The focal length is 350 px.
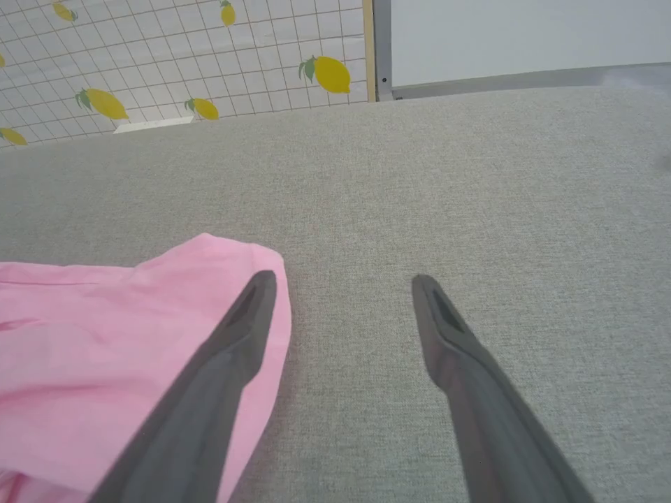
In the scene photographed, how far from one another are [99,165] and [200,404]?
375 millimetres

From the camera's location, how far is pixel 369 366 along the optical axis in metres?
0.18

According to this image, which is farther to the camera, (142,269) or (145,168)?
(145,168)

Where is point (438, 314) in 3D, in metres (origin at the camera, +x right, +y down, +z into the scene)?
(0.026, 0.016, 0.089)

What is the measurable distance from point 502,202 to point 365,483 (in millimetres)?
194

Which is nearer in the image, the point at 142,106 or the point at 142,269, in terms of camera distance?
the point at 142,269

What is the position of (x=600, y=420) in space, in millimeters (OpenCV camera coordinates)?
(117, 75, 150)

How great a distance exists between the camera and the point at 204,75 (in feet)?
2.68

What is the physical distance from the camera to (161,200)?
0.29 m

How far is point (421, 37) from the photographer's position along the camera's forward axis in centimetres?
90.0

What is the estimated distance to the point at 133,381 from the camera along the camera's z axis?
167 millimetres

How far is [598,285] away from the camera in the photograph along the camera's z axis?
0.19m

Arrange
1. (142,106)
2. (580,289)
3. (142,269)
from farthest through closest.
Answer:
(142,106) > (142,269) > (580,289)

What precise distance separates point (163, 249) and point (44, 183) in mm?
202

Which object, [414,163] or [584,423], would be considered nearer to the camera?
[584,423]

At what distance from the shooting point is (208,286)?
205 millimetres

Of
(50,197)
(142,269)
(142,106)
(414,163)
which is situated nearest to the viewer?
(142,269)

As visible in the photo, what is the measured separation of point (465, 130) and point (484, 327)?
20.3 cm

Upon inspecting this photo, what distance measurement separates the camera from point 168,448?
5.7cm

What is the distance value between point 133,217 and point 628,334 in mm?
337

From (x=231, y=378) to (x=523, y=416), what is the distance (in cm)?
5.8

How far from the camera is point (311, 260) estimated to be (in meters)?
0.23

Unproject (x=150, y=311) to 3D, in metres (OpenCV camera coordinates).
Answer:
(-0.110, 0.036, 0.203)
